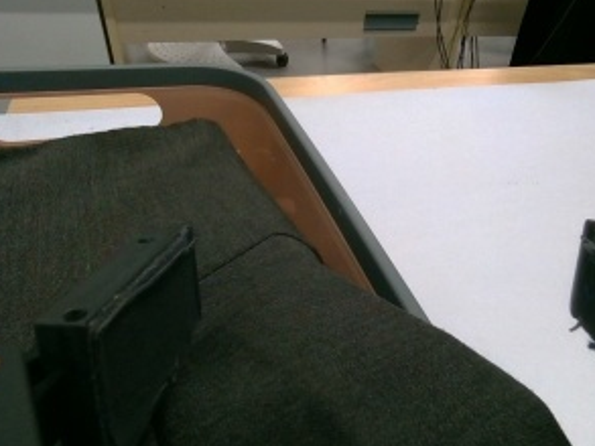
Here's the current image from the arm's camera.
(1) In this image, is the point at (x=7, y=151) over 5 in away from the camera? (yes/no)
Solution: yes
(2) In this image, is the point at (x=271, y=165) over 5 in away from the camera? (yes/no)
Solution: yes
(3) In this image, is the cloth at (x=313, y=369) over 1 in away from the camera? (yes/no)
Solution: yes
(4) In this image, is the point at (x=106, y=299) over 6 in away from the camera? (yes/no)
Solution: no
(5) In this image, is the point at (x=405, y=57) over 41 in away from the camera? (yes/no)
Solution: yes
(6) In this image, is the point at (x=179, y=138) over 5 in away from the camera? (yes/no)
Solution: yes
